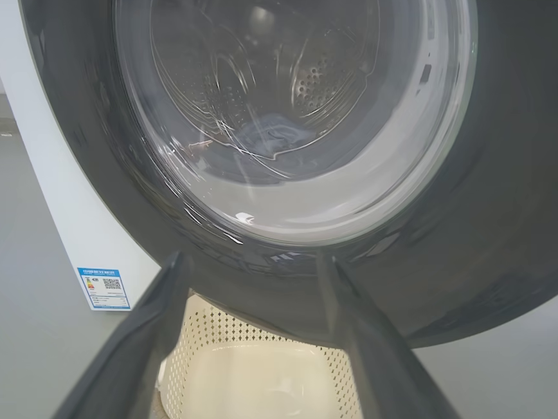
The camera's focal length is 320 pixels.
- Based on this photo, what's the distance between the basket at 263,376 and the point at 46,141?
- 18.8 in
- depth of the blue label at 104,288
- 20.6 in
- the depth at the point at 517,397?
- 21.5 in
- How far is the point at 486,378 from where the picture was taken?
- 22.5 in
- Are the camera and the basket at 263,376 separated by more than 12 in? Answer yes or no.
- yes
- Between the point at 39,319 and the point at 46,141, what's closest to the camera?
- the point at 46,141
